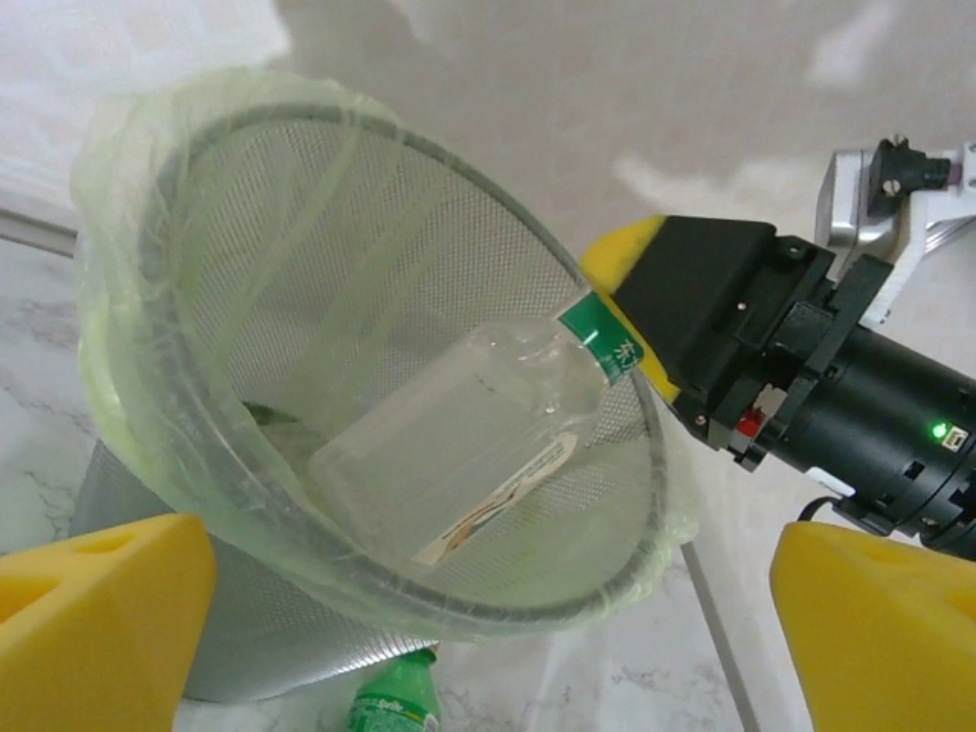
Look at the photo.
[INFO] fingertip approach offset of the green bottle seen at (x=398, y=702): 16 cm
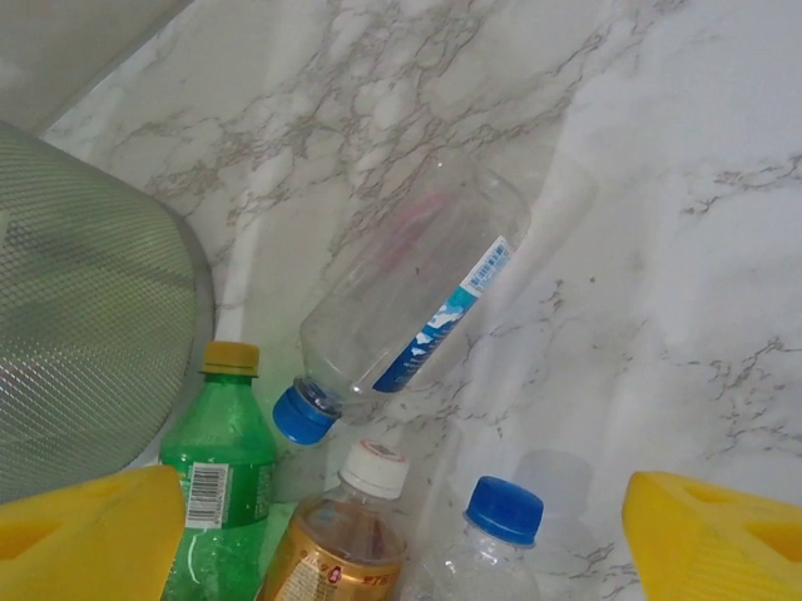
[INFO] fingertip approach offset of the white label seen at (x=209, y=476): 12 cm
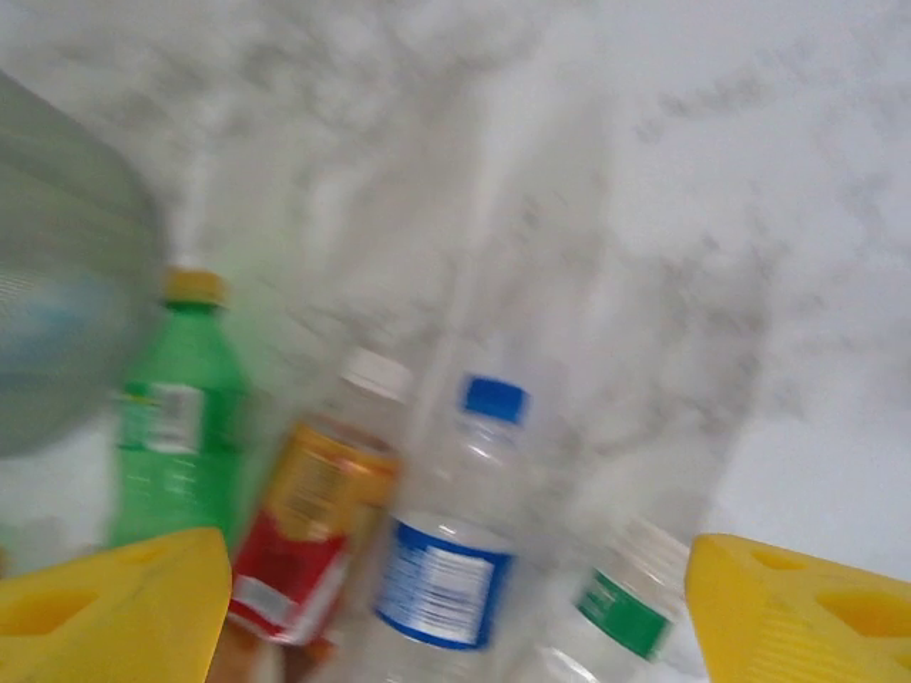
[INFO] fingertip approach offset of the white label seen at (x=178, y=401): 16 cm
